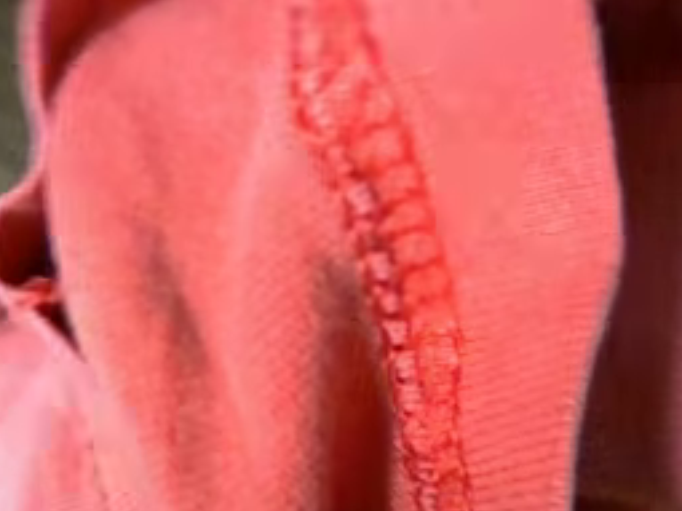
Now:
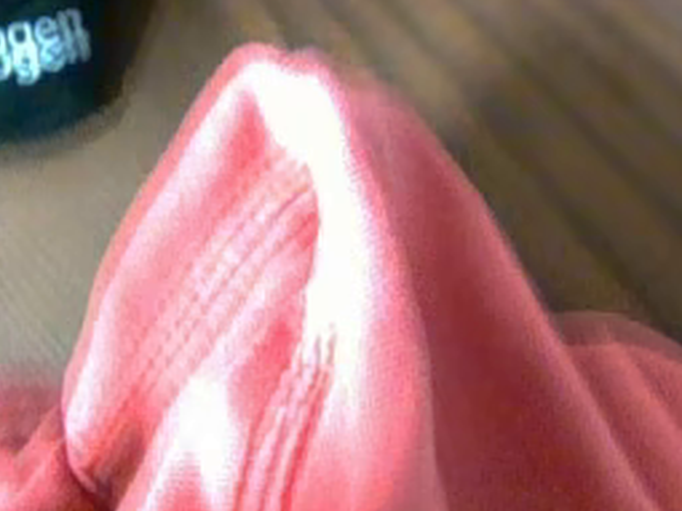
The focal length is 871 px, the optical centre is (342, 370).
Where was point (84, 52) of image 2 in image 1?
out of view
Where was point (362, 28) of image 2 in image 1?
out of view
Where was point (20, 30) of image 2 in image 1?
out of view
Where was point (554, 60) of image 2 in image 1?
out of view
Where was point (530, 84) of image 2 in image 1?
out of view
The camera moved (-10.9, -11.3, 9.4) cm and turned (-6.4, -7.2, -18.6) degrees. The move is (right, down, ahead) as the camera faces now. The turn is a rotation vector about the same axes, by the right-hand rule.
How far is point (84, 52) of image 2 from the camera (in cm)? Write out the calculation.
In image 1: out of view, so can't triangulate
Depth: about 22.6 cm
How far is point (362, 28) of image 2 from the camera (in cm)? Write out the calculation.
In image 1: out of view, so can't triangulate
Depth: about 22.2 cm
